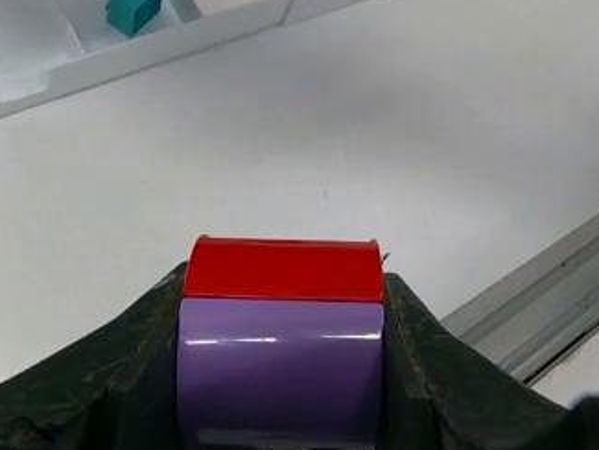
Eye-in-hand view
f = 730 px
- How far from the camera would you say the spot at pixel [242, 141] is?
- ~0.471 m
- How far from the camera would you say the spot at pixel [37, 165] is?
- ~0.423 m
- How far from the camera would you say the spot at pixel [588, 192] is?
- ~0.553 m
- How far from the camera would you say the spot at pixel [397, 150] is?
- ~0.508 m
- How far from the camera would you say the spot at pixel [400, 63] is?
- ~0.536 m
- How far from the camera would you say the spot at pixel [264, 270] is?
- ~0.120 m
